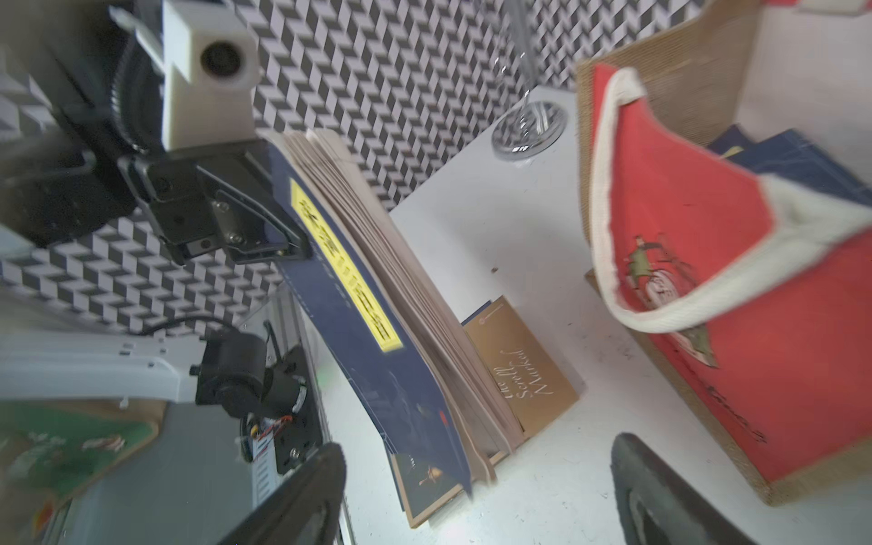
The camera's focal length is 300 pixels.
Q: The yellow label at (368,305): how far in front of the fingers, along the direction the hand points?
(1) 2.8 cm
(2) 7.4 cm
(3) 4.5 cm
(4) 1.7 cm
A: (2) 7.4 cm
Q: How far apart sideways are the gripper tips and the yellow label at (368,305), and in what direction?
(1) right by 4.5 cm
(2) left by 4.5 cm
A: (2) left by 4.5 cm
